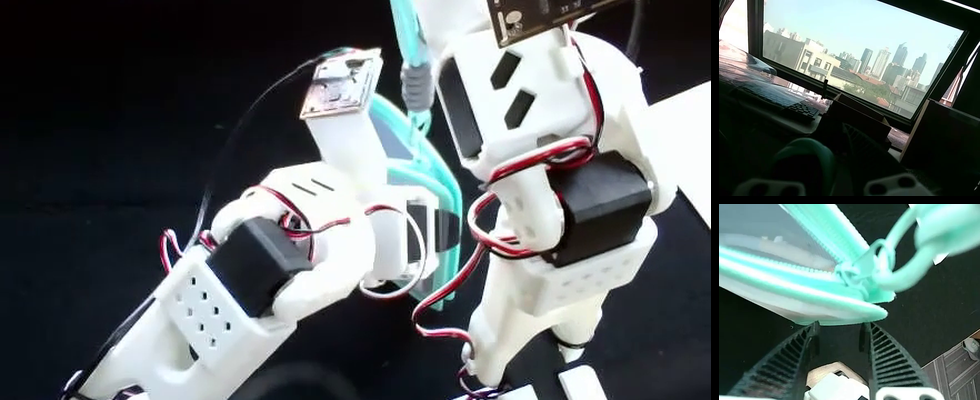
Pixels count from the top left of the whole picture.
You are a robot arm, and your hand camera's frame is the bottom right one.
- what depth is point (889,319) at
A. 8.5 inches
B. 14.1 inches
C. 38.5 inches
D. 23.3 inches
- B
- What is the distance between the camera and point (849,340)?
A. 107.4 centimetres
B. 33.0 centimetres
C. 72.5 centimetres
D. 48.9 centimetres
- B
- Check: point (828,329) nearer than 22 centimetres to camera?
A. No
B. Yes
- A
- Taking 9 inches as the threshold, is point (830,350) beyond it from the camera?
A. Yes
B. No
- A
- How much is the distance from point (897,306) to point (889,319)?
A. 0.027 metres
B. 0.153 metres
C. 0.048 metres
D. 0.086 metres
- A
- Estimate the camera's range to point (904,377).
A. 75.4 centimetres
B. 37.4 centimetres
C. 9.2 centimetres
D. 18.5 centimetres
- C
